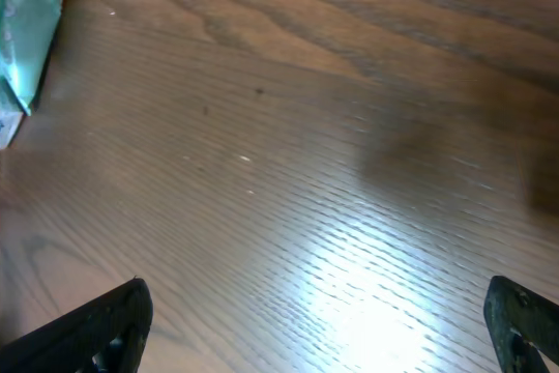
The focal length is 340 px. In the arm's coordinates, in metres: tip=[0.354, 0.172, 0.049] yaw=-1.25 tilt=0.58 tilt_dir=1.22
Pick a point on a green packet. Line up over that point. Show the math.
Green packet: at (22, 20)
Where the gripper would land: (377, 253)
Error right in the image ~ -0.255 m
Error up in the image ~ 0.139 m
Image right, in the arm's axes = (cos(yaw), sin(yaw)) = (cos(-1.25), sin(-1.25)) = (0.315, -0.949)
Image up, in the arm's axes = (-sin(yaw), cos(yaw)) = (0.949, 0.315)
Move = error right * image right + error up * image up = -0.255 * (0.315, -0.949) + 0.139 * (0.949, 0.315) = (0.052, 0.286) m
New position = tip + move = (0.354, 0.172) + (0.052, 0.286) = (0.406, 0.458) m
Length of the move = sqrt(0.052**2 + 0.286**2) = 0.291 m
Already lined up (within 0.02 m)? 0.291 >= 0.02, so no
